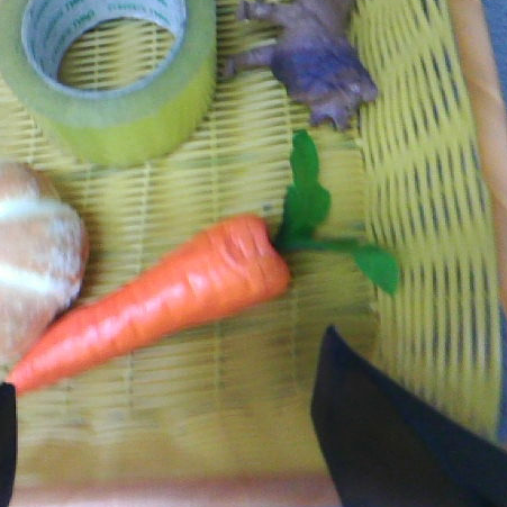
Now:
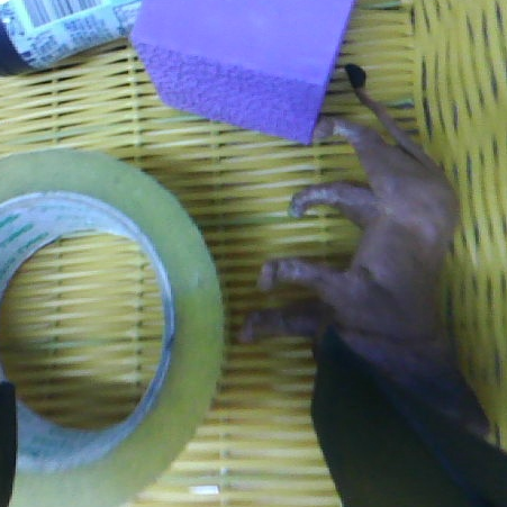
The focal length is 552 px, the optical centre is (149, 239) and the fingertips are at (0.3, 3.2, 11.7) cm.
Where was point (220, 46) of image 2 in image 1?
out of view
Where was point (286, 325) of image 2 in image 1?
[254, 58]
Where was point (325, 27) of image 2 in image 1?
out of view
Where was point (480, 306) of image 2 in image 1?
[371, 17]
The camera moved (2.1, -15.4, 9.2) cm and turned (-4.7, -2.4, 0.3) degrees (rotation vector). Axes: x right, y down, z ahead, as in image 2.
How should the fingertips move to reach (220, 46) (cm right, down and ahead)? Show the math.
Match in image 1: out of view, so can't triangulate
Depth by eye ≈ 16.6 cm
Right of the camera = (x − centre x) × depth / focal length = (220 − 149) × 16.6 / 552 = 2.1 cm
Down from the camera = (y − centre y) × depth / focal length = (46 − 239) × 16.6 / 552 = -5.8 cm
From the fingertips = (right, down, depth) − fingertips = (2.1, -5.8, 16.6) − (0.3, 3.2, 11.7) = (1.8, -9.0, 4.9) cm
Between the fingers? no
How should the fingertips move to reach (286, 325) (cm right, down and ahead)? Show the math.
Match in image 1: (254, 58)
Lens distortion: small
Without the rotation = (254, 58) rotated by (4.7, 2.4, -0.3) degrees = (281, 4)
Parallax in y = 4 − 325 = -321 px
Pixels from centre = 4 − 239 = -235 px
Depth = (focal length × move down − pixels from centre × move ahead) / parallax = (552 × (-15.4) − (-235) × 9.2) / (-321) = (-8500.8 − (-2162)) / (-321) = -6338.8 / (-321) = 19.7 cm
Right of the camera = (x − centre x) × depth / focal length = (286 − 149) × 19.7 / 552 = 4.9 cm
Down from the camera = (y − centre y) × depth / focal length = (325 − 239) × 19.7 / 552 = 3.1 cm
From the fingertips = (right, down, depth) − fingertips = (4.9, 3.1, 19.7) − (0.3, 3.2, 11.7) = (4.6, -0.1, 8.0) cm
Between the fingers? no
